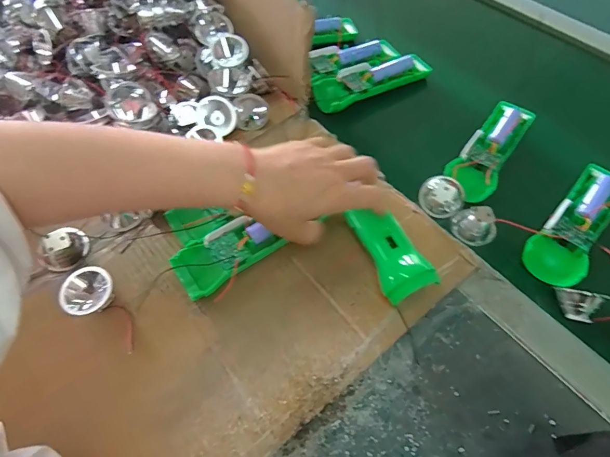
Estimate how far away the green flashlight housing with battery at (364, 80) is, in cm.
51.3
